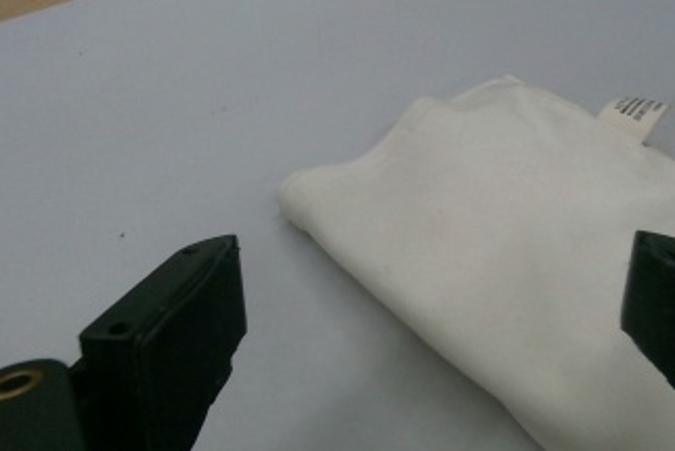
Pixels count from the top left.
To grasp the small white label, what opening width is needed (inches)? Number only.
0.8
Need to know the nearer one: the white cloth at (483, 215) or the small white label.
white cloth
